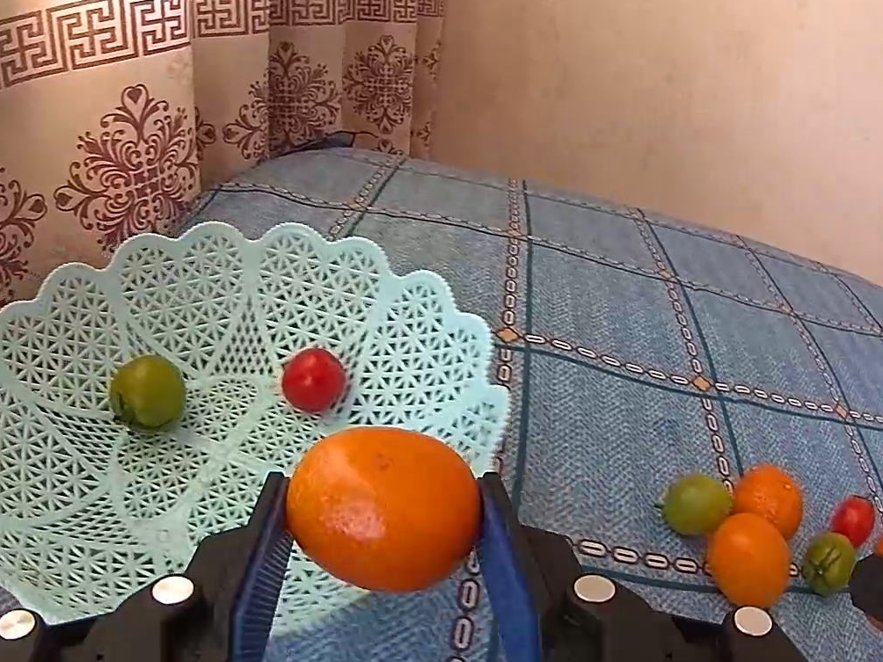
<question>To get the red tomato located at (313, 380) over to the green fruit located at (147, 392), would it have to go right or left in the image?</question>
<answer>left</answer>
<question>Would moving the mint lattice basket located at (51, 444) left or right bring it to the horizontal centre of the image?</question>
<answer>right</answer>
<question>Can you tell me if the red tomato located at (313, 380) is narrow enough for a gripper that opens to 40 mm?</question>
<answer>yes</answer>
